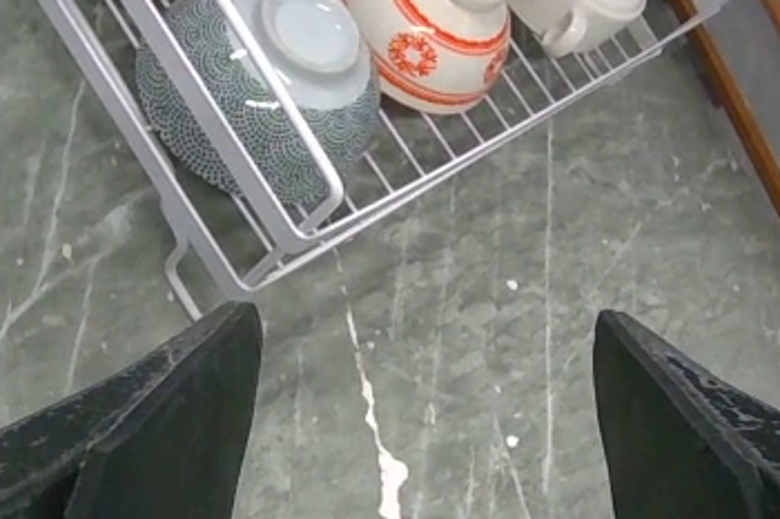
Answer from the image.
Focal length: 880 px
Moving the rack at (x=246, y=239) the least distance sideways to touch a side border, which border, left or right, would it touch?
left
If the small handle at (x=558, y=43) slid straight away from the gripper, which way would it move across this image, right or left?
right
